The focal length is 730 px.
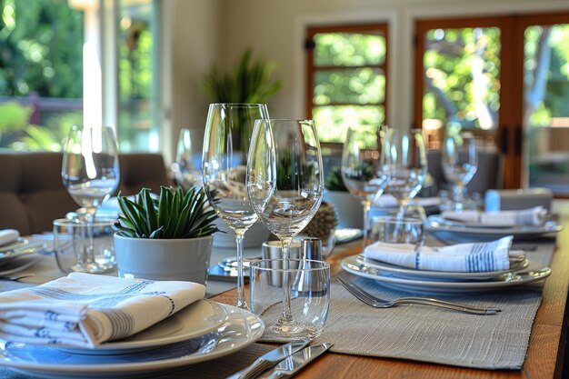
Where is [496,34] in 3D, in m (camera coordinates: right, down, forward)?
(1.79, -1.30, 6.13)

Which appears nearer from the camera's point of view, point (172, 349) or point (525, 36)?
point (172, 349)

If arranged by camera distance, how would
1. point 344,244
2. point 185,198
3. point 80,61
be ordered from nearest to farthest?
1. point 185,198
2. point 344,244
3. point 80,61

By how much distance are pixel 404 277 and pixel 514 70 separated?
5482 millimetres

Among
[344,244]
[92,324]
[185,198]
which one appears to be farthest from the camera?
[344,244]

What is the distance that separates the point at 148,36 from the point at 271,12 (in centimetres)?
136

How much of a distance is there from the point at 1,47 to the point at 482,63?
151 inches

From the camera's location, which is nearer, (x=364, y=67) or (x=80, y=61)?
(x=80, y=61)

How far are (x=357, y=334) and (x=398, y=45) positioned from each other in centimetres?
584

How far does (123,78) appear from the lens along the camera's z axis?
5.70 meters

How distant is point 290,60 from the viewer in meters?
6.76

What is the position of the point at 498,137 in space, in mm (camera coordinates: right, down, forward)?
(1821, -441, 6195)

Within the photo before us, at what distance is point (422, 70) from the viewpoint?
6.37m

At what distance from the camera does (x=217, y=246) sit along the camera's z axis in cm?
145

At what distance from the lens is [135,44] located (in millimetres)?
5852

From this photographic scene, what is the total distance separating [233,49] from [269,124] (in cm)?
638

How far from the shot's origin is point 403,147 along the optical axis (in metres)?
1.42

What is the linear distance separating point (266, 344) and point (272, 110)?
245 inches

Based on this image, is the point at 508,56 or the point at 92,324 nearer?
the point at 92,324

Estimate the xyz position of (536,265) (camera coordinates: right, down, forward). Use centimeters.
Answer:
(38, 12, 111)

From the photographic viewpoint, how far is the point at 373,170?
4.52ft

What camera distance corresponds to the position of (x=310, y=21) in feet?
21.9

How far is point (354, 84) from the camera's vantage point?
21.6 feet
